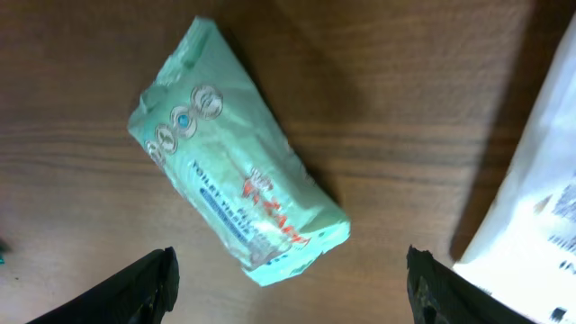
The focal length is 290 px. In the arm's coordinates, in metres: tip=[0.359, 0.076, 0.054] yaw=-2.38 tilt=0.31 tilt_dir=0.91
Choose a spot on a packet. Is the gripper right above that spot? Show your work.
Packet: at (517, 262)
Where the gripper would land: (308, 210)
Offset right in the picture ≈ 0.085 m
Offset up in the picture ≈ -0.018 m
Picture right, in the arm's axes = (cos(yaw), sin(yaw)) = (cos(-2.38), sin(-2.38)) = (-0.724, -0.690)
Picture up, in the arm's axes = (-sin(yaw), cos(yaw)) = (0.690, -0.724)
Move = offset right · picture right + offset up · picture up = 0.085 · (-0.724, -0.690) + (-0.018) · (0.690, -0.724) = (-0.074, -0.046) m
New position = tip + move = (0.359, 0.076) + (-0.074, -0.046) = (0.285, 0.030) m
Length of the move = √((-0.074)² + (-0.046)²) = 0.087 m
Lined up (within 0.02 m)? 0.087 ≥ 0.02, so no
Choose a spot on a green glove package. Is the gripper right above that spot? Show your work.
Green glove package: at (202, 125)
Where the gripper would land: (308, 210)
Offset right in the picture ≈ -0.045 m
Offset up in the picture ≈ 0.033 m
Picture right, in the arm's axes = (cos(yaw), sin(yaw)) = (cos(-2.38), sin(-2.38)) = (-0.724, -0.690)
Picture up, in the arm's axes = (-sin(yaw), cos(yaw)) = (0.690, -0.724)
Move = offset right · picture right + offset up · picture up = -0.045 · (-0.724, -0.690) + 0.033 · (0.690, -0.724) = (0.055, 0.007) m
New position = tip + move = (0.359, 0.076) + (0.055, 0.007) = (0.414, 0.083) m
Length of the move = √(0.055² + 0.007²) = 0.055 m
Lined up (within 0.02 m)? 0.055 ≥ 0.02, so no
